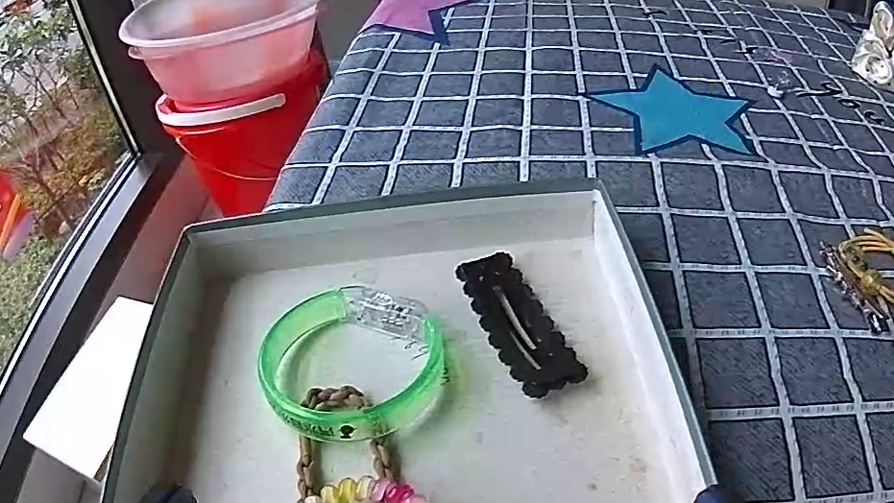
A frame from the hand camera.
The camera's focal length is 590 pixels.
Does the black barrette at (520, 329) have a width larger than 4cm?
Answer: no
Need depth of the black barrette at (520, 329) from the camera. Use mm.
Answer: 249
